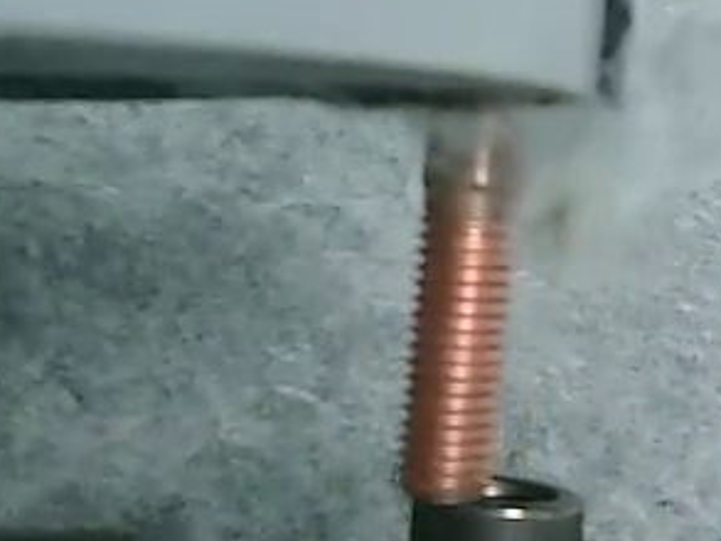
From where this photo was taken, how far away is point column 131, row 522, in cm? about 22.3 centimeters
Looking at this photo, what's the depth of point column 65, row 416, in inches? about 9.4 inches
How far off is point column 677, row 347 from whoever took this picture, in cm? about 28.4 centimeters
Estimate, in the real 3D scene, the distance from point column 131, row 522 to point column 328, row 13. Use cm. about 17.6 centimeters
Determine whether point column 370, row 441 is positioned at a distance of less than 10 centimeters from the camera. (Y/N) N
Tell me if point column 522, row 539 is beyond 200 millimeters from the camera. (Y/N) N
